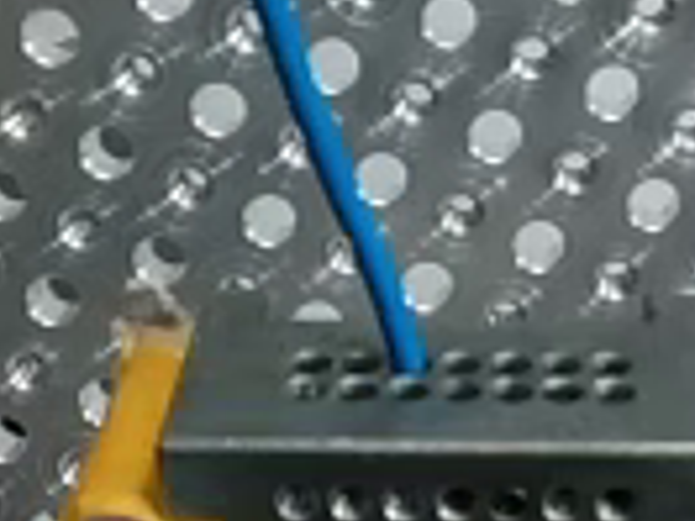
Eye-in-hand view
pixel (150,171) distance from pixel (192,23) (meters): 0.026
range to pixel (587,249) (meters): 0.259
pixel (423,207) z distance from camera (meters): 0.259
